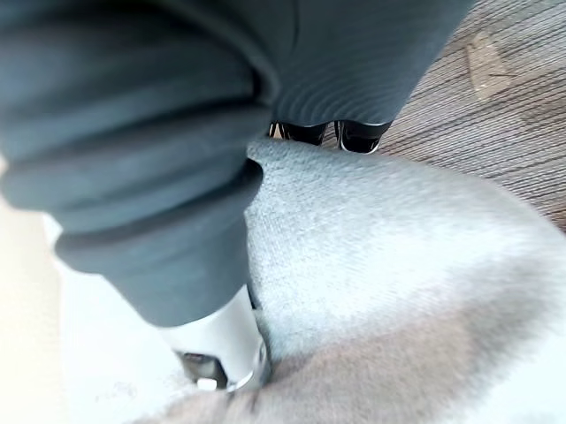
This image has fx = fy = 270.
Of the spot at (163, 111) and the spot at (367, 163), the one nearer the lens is the spot at (163, 111).
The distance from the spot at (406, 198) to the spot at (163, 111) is 64 millimetres.
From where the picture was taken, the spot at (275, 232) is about 81 millimetres away.
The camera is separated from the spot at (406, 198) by 75 millimetres.
